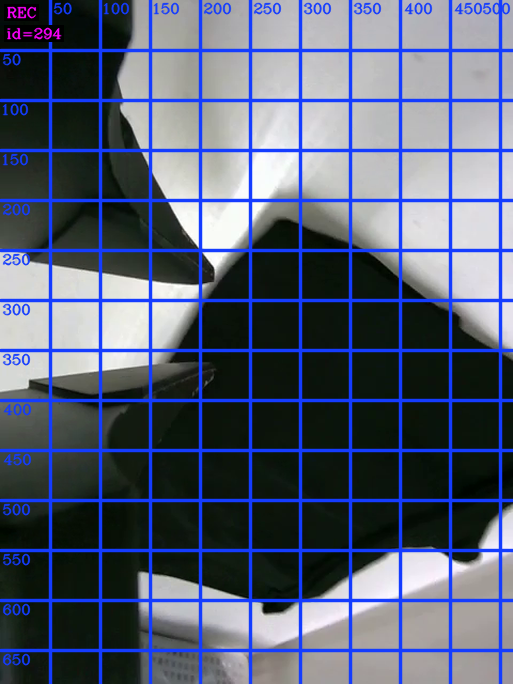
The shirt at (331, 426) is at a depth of 28 cm.
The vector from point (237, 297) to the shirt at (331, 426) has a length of 12 cm.
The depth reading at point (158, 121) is 17 cm.
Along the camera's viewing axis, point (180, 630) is 61 cm out.
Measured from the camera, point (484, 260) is 20 cm away.
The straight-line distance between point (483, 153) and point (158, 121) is 13 cm.
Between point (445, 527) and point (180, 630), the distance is 47 cm.
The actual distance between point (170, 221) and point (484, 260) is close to 17 cm.
